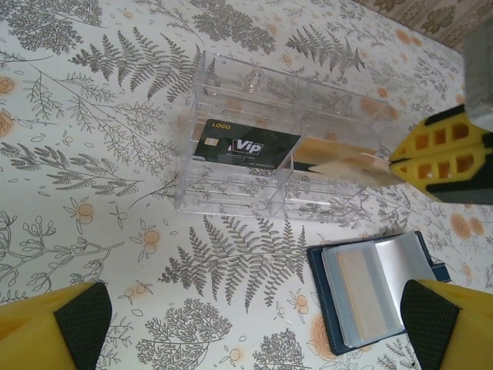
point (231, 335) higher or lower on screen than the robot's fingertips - lower
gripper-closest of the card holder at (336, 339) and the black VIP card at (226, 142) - the black VIP card
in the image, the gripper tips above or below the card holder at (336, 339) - above
